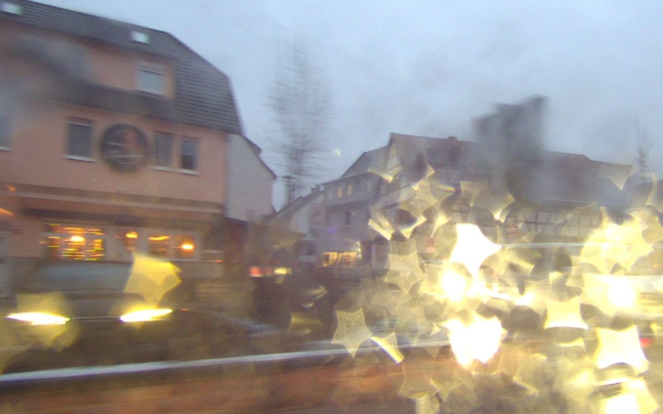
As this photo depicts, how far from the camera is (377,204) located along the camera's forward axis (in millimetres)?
42529

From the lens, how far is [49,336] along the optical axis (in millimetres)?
5747

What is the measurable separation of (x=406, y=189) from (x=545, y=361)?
94.8 feet

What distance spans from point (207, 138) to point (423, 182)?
1760cm

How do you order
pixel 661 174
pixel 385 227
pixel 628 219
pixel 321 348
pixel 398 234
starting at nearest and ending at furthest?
pixel 321 348
pixel 628 219
pixel 661 174
pixel 398 234
pixel 385 227

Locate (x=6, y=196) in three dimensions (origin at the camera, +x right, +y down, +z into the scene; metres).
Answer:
(-10.38, -0.25, 18.73)

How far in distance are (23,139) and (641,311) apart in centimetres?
1925

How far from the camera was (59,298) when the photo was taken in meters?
5.61

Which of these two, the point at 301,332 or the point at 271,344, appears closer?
the point at 271,344

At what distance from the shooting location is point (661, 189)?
64.2ft

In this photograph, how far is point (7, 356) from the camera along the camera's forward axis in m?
5.36

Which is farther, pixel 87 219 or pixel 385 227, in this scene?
pixel 385 227

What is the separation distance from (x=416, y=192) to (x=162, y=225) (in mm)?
18159

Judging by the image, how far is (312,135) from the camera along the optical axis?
11.4 metres

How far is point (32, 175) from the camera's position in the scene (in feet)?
63.5

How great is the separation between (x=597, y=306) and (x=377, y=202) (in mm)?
33525

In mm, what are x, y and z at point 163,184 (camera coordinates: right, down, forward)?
(-6303, -764, 21393)

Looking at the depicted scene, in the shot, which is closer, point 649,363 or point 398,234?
point 649,363

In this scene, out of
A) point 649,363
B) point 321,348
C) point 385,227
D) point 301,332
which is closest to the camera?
point 321,348

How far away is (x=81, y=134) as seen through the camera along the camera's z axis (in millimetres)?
20480

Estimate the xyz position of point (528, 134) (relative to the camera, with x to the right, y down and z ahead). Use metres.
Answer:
(3.25, -1.16, 8.60)

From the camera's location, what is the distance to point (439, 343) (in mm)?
6123

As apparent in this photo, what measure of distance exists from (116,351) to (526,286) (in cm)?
935
